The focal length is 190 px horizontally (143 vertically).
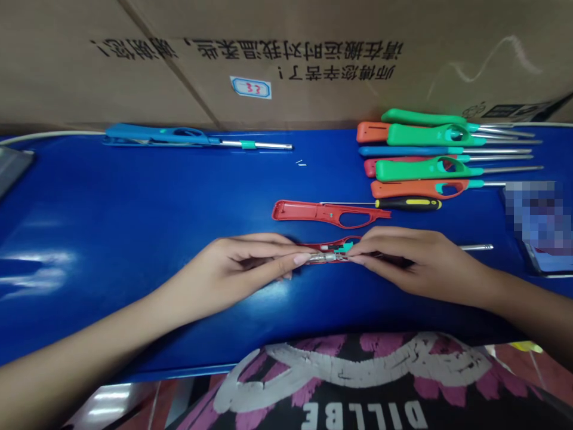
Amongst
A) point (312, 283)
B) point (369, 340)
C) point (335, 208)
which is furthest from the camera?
point (335, 208)

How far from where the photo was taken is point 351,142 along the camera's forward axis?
284 mm

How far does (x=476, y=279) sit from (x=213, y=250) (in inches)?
8.71

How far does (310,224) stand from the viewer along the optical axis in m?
0.249

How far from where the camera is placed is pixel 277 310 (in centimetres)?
22.0

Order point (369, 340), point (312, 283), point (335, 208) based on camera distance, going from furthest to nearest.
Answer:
point (335, 208) > point (312, 283) > point (369, 340)

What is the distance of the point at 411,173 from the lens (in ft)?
0.723

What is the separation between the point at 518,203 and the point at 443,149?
0.149 meters

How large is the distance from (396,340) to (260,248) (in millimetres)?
158

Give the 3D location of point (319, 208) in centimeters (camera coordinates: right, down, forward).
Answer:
(4.3, -1.1, 24.8)

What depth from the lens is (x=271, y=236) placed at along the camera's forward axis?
0.699ft

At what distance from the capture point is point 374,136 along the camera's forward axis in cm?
25.6

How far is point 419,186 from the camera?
0.226 m

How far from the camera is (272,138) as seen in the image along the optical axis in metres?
0.312

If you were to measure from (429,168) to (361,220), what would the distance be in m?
0.130

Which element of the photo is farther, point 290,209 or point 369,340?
point 290,209

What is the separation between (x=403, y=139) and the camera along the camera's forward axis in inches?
9.49

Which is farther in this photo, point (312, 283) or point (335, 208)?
point (335, 208)

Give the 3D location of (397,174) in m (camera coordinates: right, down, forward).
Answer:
(0.140, -0.070, 0.222)

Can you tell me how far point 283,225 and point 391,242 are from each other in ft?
0.474

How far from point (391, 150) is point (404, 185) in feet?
0.232

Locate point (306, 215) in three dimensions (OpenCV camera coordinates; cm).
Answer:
(2.6, 0.0, 24.9)
